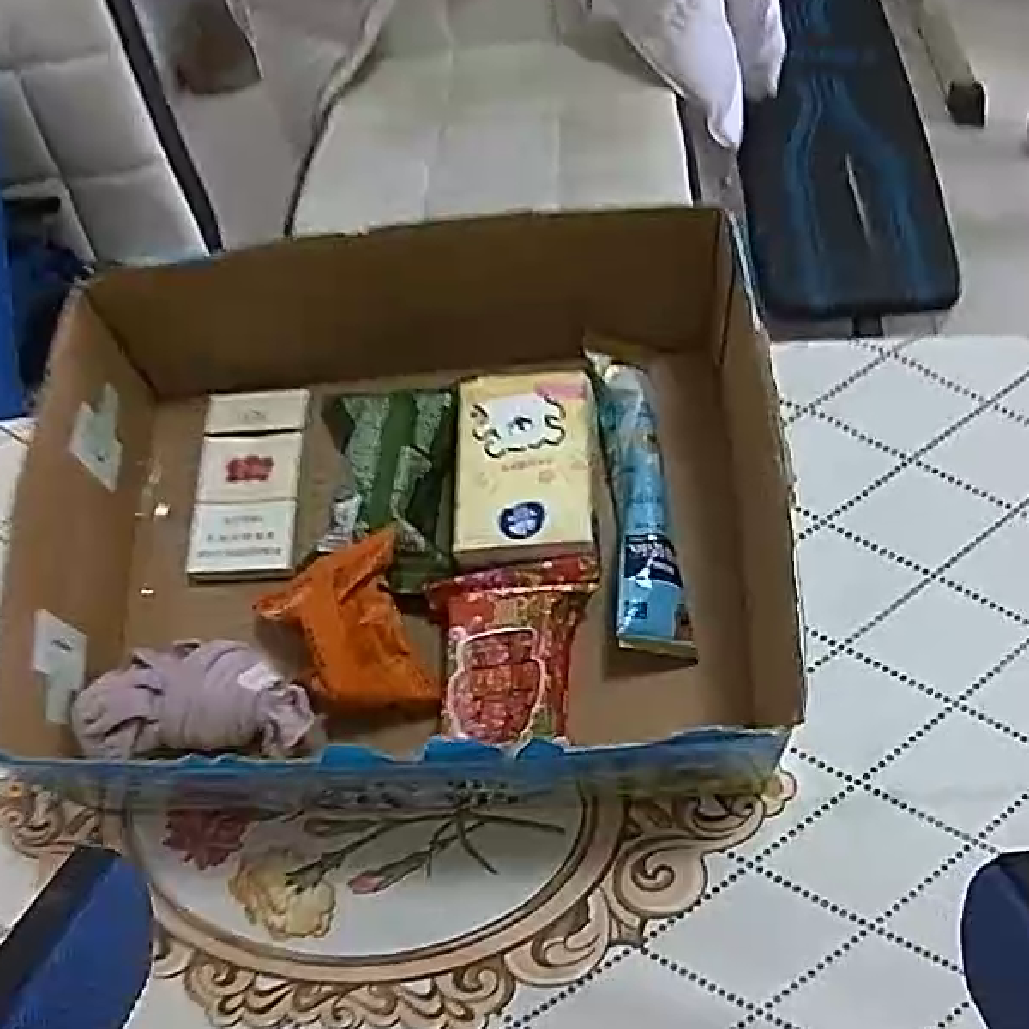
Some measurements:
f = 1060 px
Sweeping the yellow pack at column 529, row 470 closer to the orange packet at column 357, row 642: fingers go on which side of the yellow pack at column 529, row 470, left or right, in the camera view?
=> Right
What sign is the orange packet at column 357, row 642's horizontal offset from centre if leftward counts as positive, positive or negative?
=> Positive
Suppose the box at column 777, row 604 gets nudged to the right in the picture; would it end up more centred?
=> No
